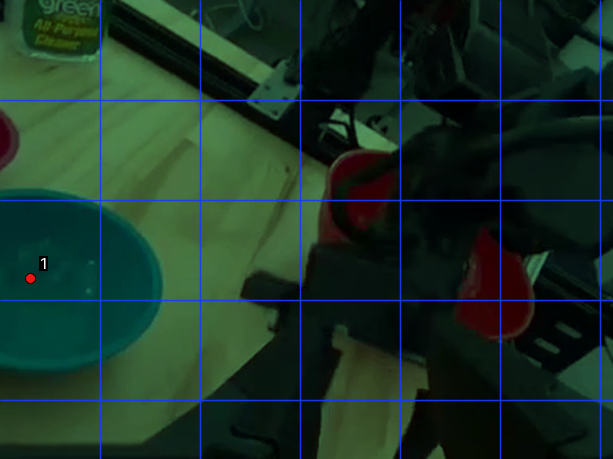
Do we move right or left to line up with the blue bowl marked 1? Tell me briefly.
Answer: Hmm, left.
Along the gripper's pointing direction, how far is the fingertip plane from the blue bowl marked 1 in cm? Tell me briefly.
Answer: 27.2 centimetres ahead.
